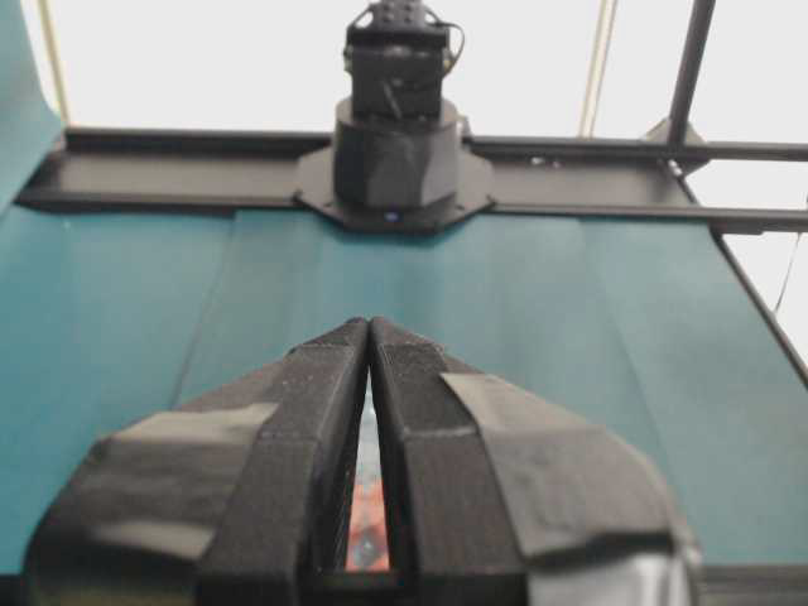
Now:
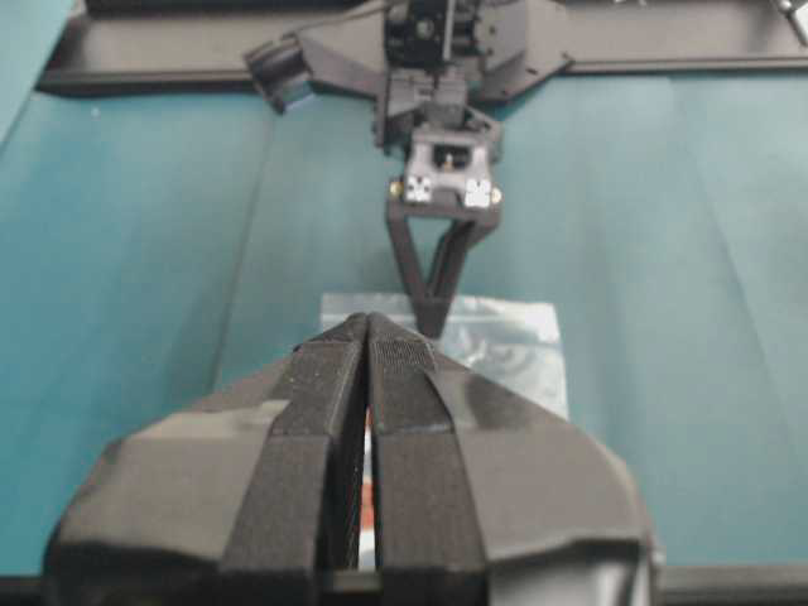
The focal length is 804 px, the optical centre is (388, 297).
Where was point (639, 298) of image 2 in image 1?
[549, 387]
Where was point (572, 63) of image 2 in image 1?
[495, 204]
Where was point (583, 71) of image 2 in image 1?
[505, 211]
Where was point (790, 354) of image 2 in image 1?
[680, 433]
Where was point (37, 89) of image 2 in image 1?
[16, 203]
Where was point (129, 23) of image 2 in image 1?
[105, 157]
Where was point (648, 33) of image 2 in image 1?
[562, 187]
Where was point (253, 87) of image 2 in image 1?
[214, 212]
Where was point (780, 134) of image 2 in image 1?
[673, 266]
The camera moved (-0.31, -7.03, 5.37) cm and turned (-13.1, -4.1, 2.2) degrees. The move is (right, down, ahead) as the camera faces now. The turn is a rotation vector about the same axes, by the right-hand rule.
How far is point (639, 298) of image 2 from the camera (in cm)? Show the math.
Match in image 1: (549, 387)
Lens distortion: small
Without the rotation = (549, 387) rotated by (13.1, 4.1, -2.2) degrees = (610, 195)
Disparity in y = 195 − 298 = -103 px
Pixels from centre = 195 − 297 = -102 px
Depth = (focal length × move down − pixels from centre × move ahead) ÷ disparity = (804 × (-7.03) − (-102) × 5.37) ÷ (-103) = (-5652.12 − (-547.74)) ÷ (-103) = -5104.38 ÷ (-103) = 49.6 cm
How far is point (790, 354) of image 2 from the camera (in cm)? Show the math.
Match in image 1: (680, 433)
Lens distortion: small
Without the rotation = (680, 433) rotated by (13.1, 4.1, -2.2) degrees = (745, 236)
Disparity in y = 236 − 354 = -118 px
Pixels from centre = 236 − 297 = -61 px
Depth = (focal length × move down − pixels from centre × move ahead) ÷ disparity = (804 × (-7.03) − (-61) × 5.37) ÷ (-118) = (-5652.12 − (-327.57)) ÷ (-118) = -5324.55 ÷ (-118) = 45.1 cm
